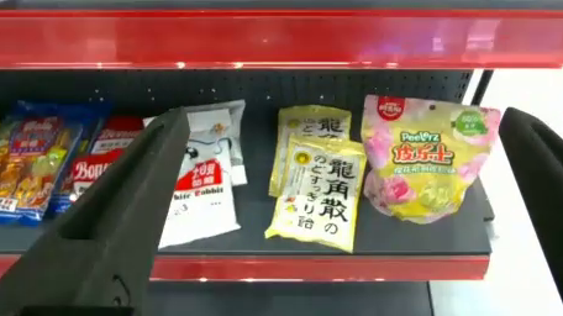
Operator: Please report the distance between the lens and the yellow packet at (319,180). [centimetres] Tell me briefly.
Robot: Looks like 63.8 cm.
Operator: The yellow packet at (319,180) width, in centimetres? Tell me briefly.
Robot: Somewhere near 11.7 cm.
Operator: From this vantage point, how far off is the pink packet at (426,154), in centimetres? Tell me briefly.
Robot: Close to 54.6 cm.
